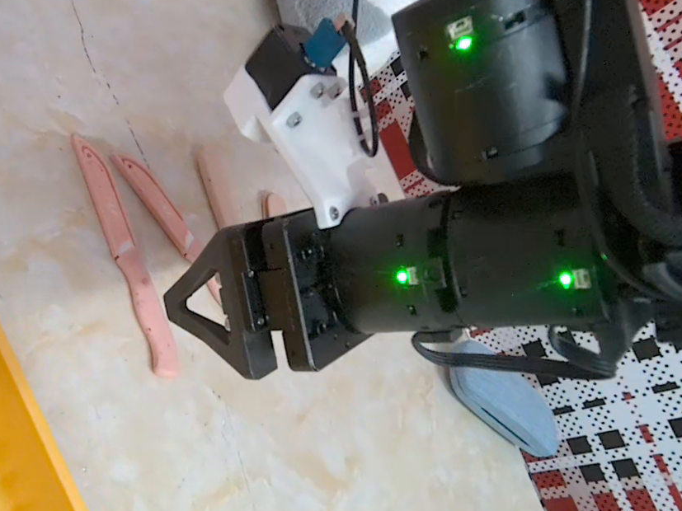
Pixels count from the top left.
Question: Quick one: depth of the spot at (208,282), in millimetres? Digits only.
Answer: 309

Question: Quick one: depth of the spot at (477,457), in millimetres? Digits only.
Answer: 582

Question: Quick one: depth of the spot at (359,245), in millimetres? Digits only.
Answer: 257

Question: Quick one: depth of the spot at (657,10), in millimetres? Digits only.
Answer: 610

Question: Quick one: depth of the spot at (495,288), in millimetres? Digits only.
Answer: 230

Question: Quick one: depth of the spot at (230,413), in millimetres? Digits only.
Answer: 377

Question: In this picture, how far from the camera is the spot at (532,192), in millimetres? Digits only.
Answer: 223

